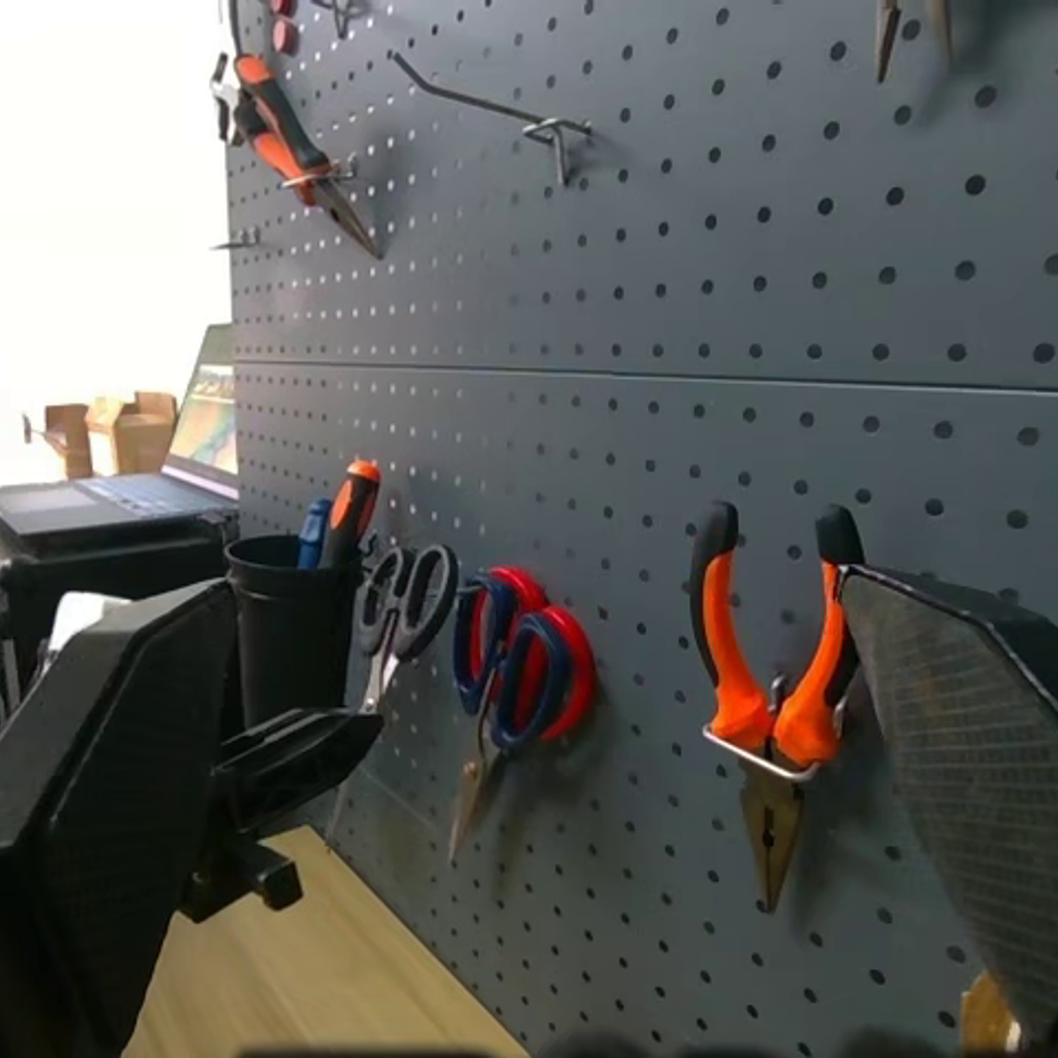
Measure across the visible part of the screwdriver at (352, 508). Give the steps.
Physical size ≈ 6.4 cm
Endpoints: (334, 565), (368, 462)
Size in pixels = √((368 − 334)² + (565 − 462)²) = 108 px
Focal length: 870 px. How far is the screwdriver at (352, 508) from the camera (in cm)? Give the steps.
Depth = focal length × physical size ÷ size in pixels = 870 × 6.4 ÷ 108 = 51.6 cm
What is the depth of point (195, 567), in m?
0.901
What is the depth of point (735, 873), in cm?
34.8
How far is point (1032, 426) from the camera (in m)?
0.244
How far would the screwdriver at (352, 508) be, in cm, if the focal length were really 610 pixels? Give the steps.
Depth = focal length × physical size ÷ size in pixels = 610 × 6.4 ÷ 108 = 36.1 cm
